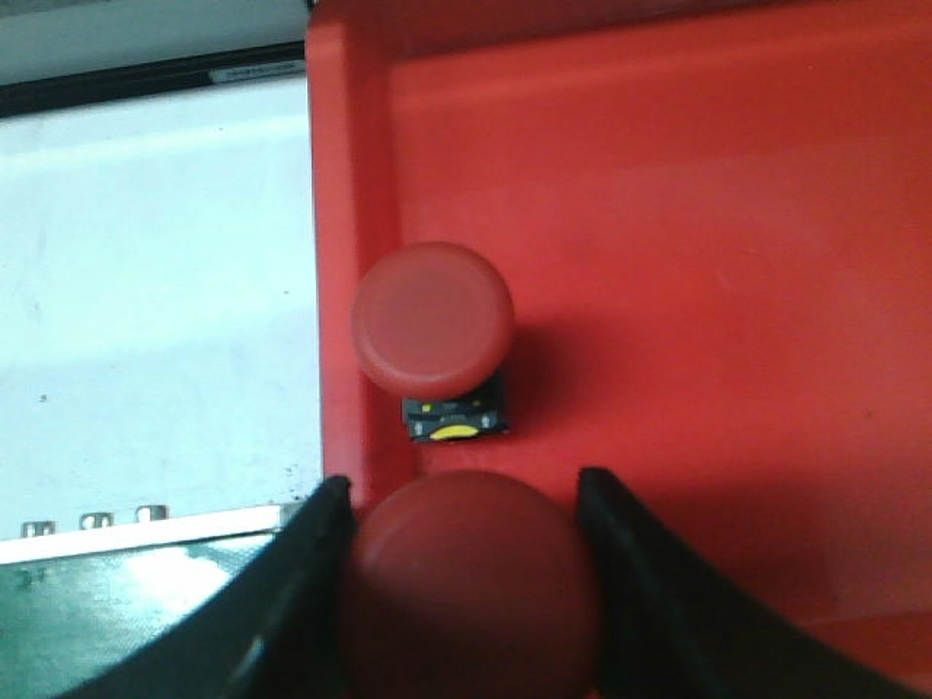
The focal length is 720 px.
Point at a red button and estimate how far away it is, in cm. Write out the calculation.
Location: (431, 309)
Edges: (353, 320), (513, 320)
Span in pixels = 513 - 353 = 160 px
Real span ≈ 3.7 cm
Distance from the camera = focal length × real span / span in pixels = 720 × 3.7 / 160 = 16.6 cm
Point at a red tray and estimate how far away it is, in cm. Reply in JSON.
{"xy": [693, 192], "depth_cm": 25.2}
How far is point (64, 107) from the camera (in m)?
0.29
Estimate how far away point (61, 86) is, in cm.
28.6
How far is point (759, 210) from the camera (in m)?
0.25
